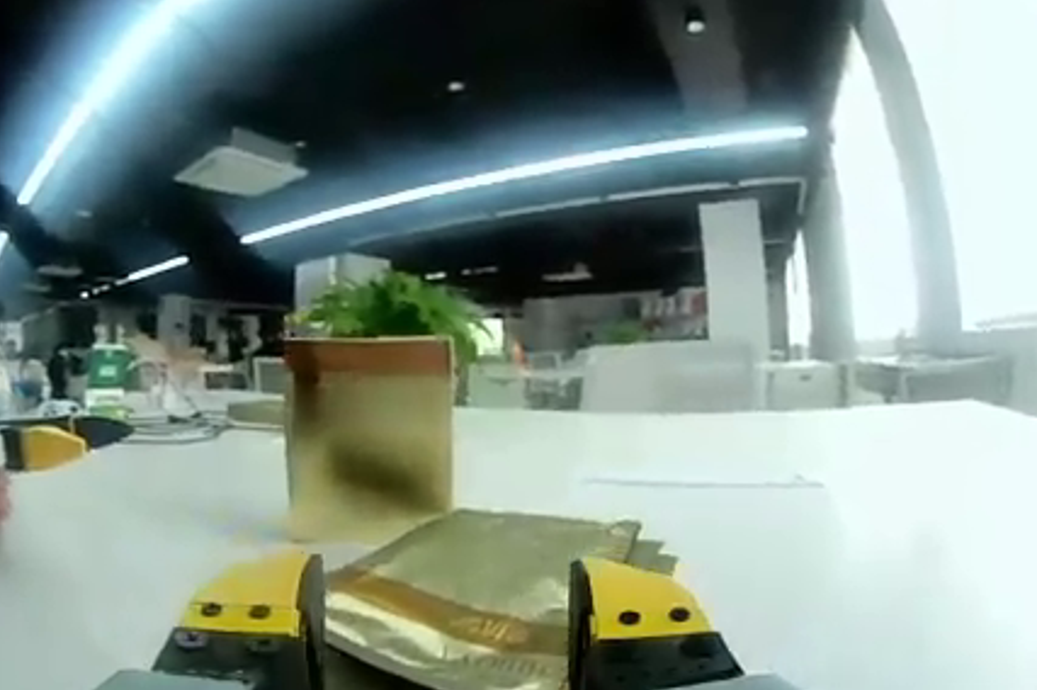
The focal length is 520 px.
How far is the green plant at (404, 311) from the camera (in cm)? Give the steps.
Real span ≈ 31.6 cm
Edge pixels: (321, 294), (475, 327)
Apparent span = √((475 - 321)² + (327 - 294)²) = 157 px
Depth = focal length × real span / apparent span = 520 × 31.6 / 157 = 104.7 cm
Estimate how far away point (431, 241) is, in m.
5.639
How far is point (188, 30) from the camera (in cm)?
238.8
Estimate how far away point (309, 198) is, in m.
4.708
